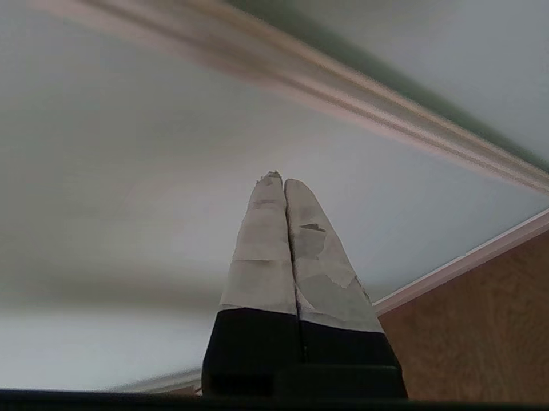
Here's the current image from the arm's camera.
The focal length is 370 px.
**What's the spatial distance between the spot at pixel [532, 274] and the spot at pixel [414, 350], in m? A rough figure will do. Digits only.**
0.26

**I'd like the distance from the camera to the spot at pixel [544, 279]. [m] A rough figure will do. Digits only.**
0.62

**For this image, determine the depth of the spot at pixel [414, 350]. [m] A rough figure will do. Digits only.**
0.74

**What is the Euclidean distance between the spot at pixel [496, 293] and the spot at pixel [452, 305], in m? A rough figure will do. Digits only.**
0.08

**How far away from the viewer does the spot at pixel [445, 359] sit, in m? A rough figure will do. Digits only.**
0.70

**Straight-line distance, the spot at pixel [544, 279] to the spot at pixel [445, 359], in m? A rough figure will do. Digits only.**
0.22

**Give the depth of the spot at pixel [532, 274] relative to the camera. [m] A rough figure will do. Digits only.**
0.63

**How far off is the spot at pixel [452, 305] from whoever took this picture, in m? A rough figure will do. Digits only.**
0.71

